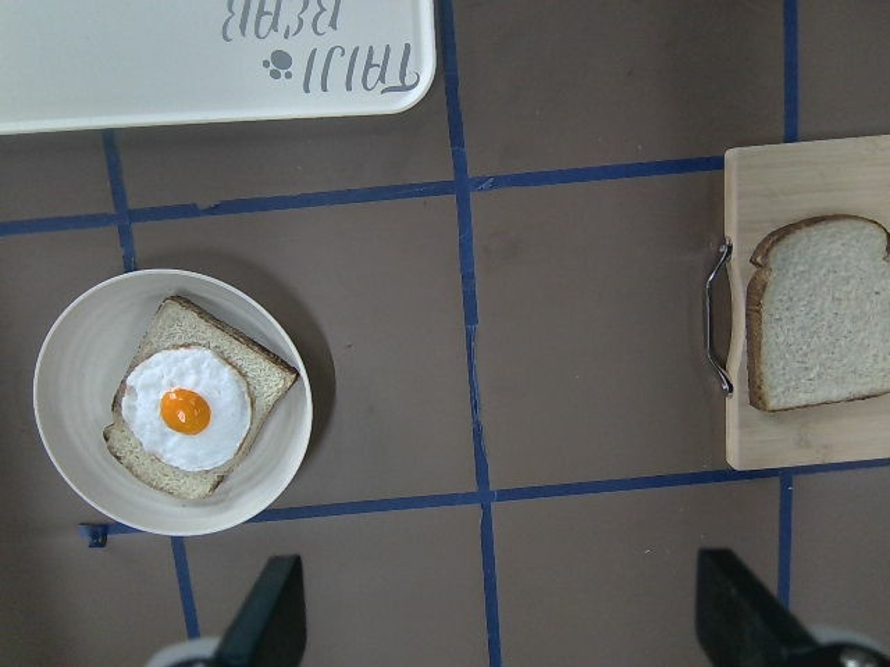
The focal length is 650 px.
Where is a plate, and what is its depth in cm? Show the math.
Position in the image: (91, 343)
Opposite edges: (34, 402), (310, 402)
Size in the image = 310 - 34 = 276 px
Real size ≈ 19.8 cm
Depth = focal length · real size / size in the image = 650 · 19.8 / 276 = 46.6 cm
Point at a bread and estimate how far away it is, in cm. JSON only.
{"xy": [181, 323], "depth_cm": 45.8}
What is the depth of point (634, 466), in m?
0.502
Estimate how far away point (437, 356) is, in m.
0.484
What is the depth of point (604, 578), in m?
0.519
